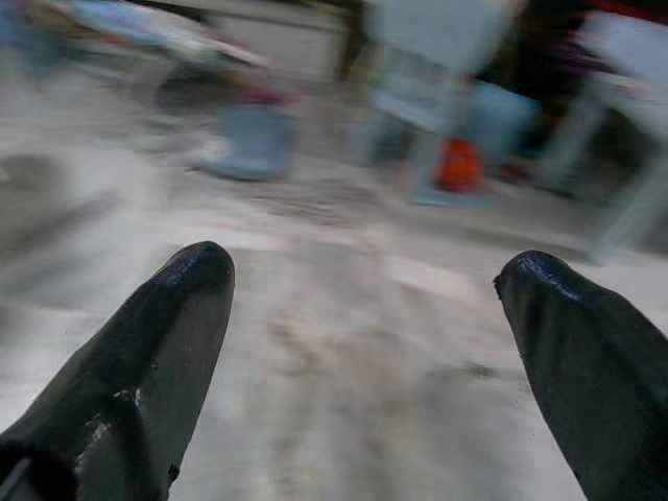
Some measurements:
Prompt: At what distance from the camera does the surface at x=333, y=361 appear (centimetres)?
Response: 93.9

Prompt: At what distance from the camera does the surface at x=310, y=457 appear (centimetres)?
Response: 80.6

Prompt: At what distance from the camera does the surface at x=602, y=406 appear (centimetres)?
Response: 6.7

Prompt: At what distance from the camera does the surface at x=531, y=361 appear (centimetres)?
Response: 8.8

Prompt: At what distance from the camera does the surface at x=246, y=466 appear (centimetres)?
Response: 78.4

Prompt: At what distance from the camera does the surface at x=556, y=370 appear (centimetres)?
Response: 7.9

